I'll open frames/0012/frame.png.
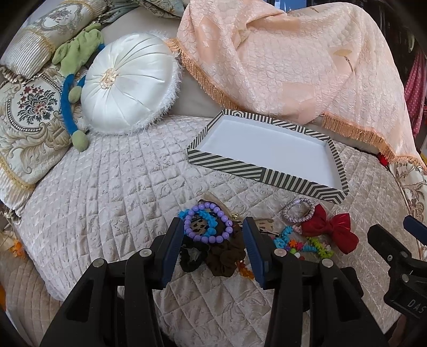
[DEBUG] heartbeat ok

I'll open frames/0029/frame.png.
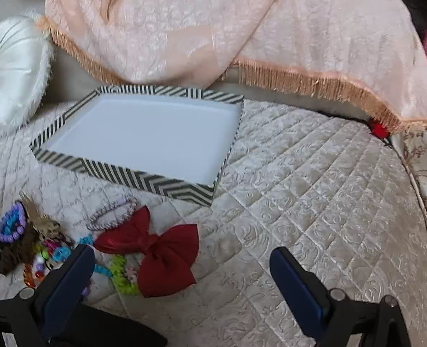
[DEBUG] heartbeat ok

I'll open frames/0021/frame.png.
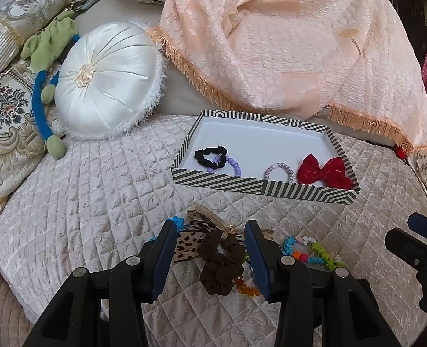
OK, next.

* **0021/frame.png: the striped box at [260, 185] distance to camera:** 28 cm
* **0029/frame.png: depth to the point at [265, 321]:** 16 cm
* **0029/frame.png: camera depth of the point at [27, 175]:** 28 cm
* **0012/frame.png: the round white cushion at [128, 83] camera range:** 36 cm
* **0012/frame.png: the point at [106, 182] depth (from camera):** 30 cm
